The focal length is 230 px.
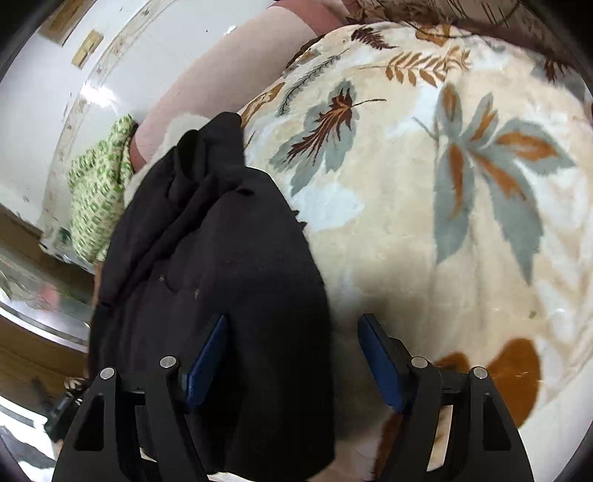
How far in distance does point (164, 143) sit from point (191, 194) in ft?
0.99

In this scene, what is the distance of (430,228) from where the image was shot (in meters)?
0.11

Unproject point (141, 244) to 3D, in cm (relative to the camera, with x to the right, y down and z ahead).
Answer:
(-22.1, -1.6, 28.1)

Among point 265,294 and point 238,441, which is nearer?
point 238,441

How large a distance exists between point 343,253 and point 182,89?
0.69 metres

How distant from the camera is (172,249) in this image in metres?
0.28

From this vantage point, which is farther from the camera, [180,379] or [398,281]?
[398,281]

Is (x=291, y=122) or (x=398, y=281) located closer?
(x=398, y=281)

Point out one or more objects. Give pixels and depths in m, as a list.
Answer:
- blanket (463, 207): 0.099 m
- jacket (222, 259): 0.139 m

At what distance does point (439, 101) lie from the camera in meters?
0.13

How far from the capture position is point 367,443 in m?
0.09

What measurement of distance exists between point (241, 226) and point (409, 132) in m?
0.15

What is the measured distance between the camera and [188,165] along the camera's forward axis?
264mm

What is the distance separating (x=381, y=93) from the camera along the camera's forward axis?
19.1cm

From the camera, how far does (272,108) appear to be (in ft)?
1.14

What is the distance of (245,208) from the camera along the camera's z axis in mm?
187

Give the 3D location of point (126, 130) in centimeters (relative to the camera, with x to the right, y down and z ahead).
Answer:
(-63.5, -47.9, 59.9)

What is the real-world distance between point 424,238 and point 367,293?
45 millimetres
